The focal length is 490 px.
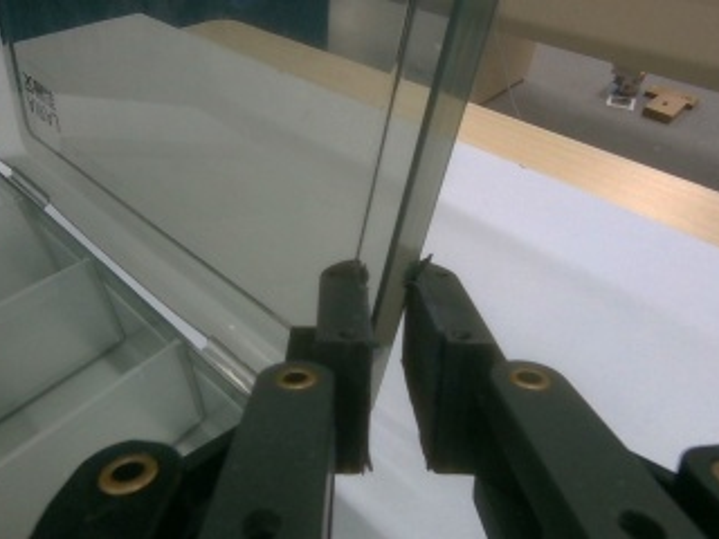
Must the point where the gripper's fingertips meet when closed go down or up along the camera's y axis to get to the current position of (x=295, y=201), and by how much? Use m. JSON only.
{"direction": "up", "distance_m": 0.023}

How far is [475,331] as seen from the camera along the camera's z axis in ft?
0.256

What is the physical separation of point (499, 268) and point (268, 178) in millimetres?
133

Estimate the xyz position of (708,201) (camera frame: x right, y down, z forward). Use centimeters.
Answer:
(21.5, -4.2, 30.9)

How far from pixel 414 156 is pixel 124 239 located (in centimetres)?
13.0

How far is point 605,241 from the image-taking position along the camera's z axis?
24.0cm

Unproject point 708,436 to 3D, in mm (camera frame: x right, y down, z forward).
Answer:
(116, 56, 166)

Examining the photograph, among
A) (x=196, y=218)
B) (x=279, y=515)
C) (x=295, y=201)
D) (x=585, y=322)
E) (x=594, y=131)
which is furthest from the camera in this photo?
(x=594, y=131)

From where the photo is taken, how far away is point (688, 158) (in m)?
1.756

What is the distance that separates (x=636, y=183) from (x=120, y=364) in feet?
1.039

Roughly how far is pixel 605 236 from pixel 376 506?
17.4 centimetres

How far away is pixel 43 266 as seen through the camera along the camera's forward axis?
0.188 m

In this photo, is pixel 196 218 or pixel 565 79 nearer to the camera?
pixel 196 218

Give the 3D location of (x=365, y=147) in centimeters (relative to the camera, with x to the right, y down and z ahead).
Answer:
(0.1, -2.5, 9.8)

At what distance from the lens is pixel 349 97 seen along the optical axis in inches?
3.83

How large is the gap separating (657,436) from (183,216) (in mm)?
173

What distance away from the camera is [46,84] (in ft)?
0.592

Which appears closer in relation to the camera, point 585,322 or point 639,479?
point 639,479

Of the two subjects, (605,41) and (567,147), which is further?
(605,41)

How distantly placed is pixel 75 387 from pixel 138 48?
11.4 cm

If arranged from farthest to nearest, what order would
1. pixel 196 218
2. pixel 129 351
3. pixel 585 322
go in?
pixel 585 322 > pixel 129 351 > pixel 196 218

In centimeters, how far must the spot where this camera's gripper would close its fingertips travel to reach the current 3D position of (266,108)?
5.3

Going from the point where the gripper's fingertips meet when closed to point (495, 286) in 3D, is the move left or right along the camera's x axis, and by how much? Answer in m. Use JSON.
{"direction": "right", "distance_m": 0.055}

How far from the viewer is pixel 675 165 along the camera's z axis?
1.720 m

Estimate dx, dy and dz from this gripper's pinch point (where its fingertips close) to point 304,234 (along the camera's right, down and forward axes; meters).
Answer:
(-0.017, -0.015, 0.006)

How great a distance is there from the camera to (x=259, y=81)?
11.7 cm

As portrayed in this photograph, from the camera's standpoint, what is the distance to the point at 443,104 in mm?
85
